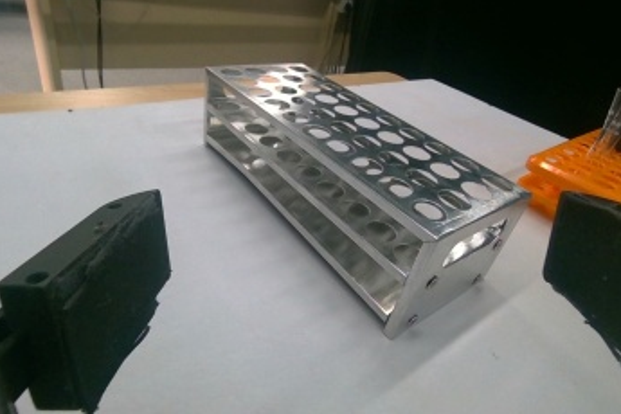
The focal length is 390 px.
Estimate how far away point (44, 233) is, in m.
0.233
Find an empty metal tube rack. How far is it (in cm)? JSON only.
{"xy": [366, 175], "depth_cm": 21.4}
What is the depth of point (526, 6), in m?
1.112
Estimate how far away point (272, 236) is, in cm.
27.2
